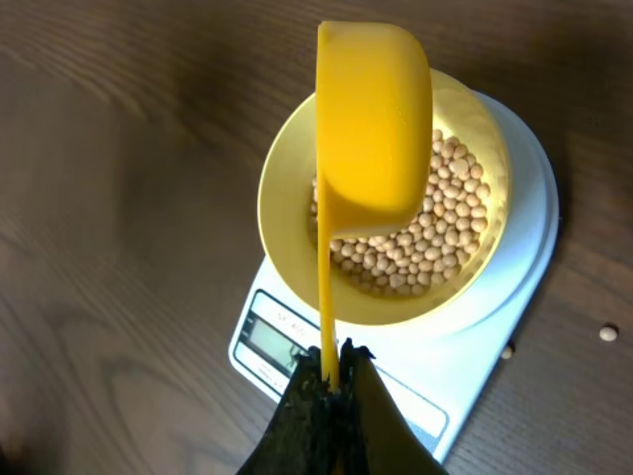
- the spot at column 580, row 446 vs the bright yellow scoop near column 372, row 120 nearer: the bright yellow scoop near column 372, row 120
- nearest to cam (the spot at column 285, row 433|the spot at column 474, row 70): the spot at column 285, row 433
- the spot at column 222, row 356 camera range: 32.1 cm
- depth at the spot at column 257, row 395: 30.2 cm
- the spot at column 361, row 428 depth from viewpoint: 6.3 cm
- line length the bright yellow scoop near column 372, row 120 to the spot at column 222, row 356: 26.7 cm
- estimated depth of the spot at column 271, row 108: 32.7 cm
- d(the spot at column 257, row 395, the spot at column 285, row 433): 25.5 cm
